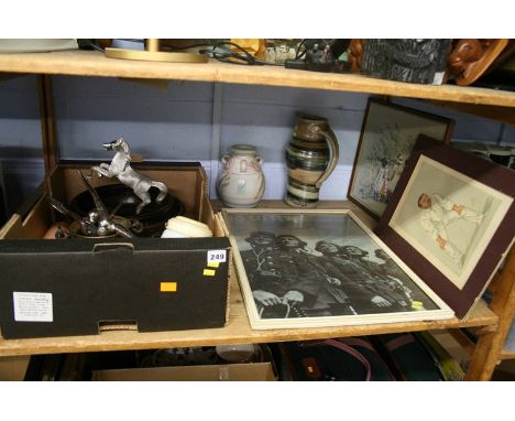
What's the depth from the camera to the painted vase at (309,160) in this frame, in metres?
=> 1.526m
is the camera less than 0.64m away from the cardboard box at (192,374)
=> no
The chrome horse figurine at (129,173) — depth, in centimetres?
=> 128.8cm
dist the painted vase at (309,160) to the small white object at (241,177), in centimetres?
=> 17.6cm
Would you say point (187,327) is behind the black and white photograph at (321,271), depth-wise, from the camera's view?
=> no
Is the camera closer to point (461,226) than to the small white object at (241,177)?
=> yes
